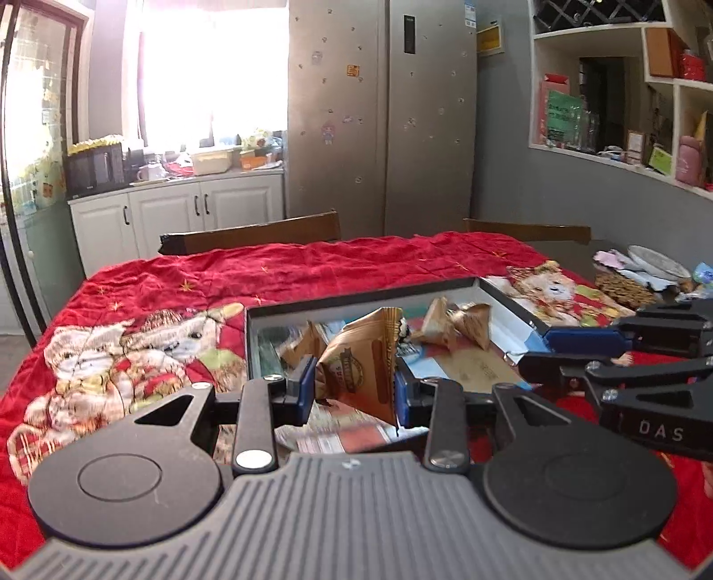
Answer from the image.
The brown pyramid-shaped foil snack packet at (361, 366) is how far from the camera?
A. 0.14 m
B. 0.26 m
=> A.
The spot at pixel (224, 192) is how far from the camera?
A. 0.20 m
B. 0.82 m
C. 1.66 m
D. 0.41 m
=> C.
The shallow black cardboard tray at (357, 298) is how far from the camera?
A. 0.41 m
B. 0.25 m
C. 0.65 m
D. 0.16 m
=> A.
